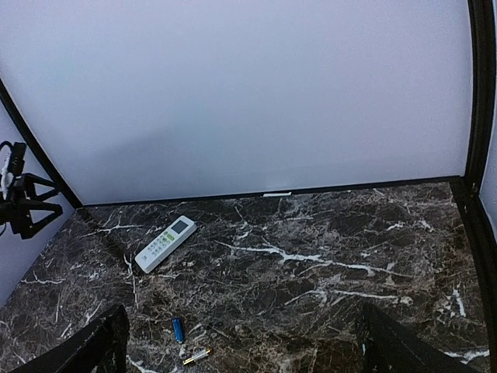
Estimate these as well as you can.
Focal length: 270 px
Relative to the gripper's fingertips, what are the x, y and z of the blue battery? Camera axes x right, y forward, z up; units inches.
(-3.8, 10.2, -5.9)
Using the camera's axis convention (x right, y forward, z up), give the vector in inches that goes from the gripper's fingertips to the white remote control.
(-6.3, 15.5, -2.8)
